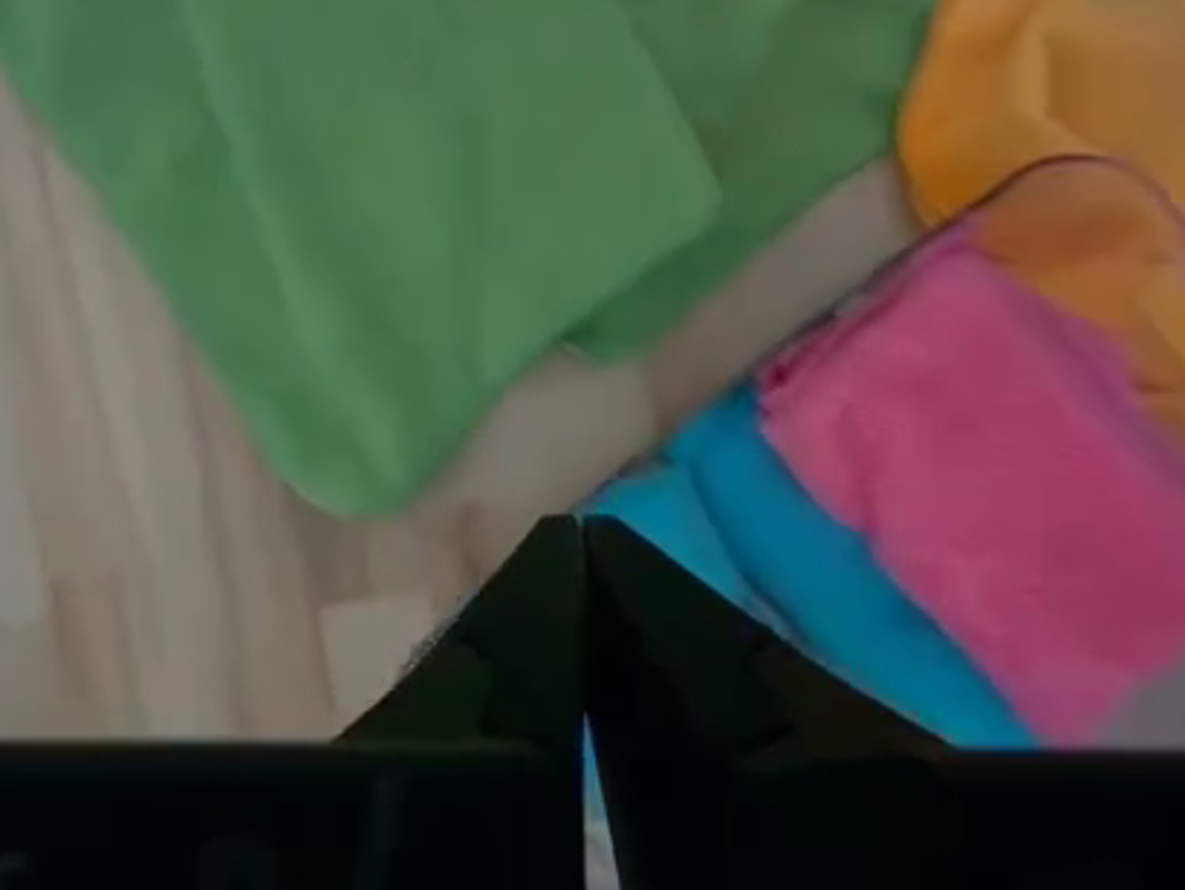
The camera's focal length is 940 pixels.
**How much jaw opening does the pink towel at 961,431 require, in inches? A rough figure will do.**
Around 4 in, I'd say.

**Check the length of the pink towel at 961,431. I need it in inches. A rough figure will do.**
I'd say 5 in.

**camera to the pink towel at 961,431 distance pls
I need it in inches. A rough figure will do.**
Somewhere near 11 in.

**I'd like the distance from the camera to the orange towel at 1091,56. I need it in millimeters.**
I'd say 309 mm.

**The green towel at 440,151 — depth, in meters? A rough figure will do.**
The depth is 0.32 m.

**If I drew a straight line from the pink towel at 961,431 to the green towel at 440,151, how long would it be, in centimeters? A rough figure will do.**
Estimated: 19 cm.

